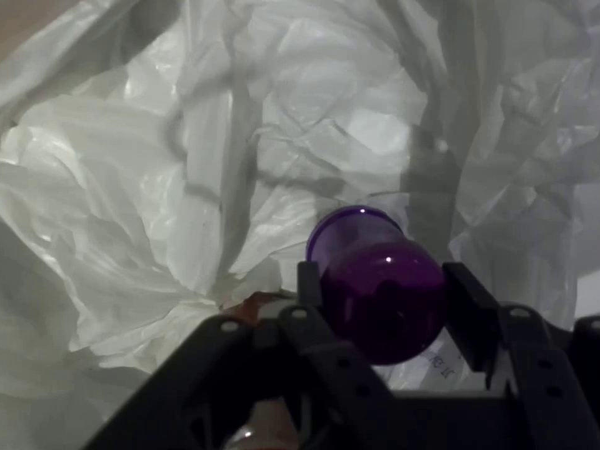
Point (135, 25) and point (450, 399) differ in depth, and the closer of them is point (450, 399).
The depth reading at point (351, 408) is 0.083 metres.
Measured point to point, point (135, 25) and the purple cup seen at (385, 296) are 0.131 metres apart.
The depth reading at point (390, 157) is 0.197 metres.
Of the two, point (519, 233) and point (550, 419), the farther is point (519, 233).
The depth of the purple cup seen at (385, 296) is 0.150 metres.
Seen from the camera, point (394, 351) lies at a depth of 0.155 metres.
